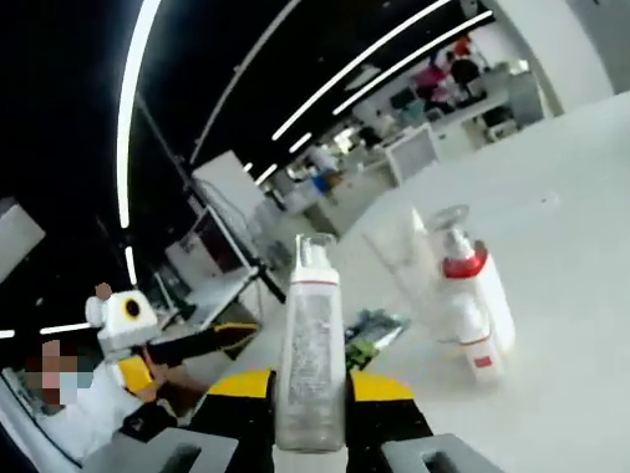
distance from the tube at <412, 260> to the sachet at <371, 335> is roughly 21.2 cm
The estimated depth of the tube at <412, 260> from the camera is 22.3 cm.
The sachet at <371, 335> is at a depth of 38.7 cm.
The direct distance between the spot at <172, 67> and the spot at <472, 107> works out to 311.2 cm.
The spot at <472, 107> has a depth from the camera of 213.3 cm.
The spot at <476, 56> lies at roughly 267.4 cm from the camera.
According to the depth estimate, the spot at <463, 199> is 58.4 cm from the camera.
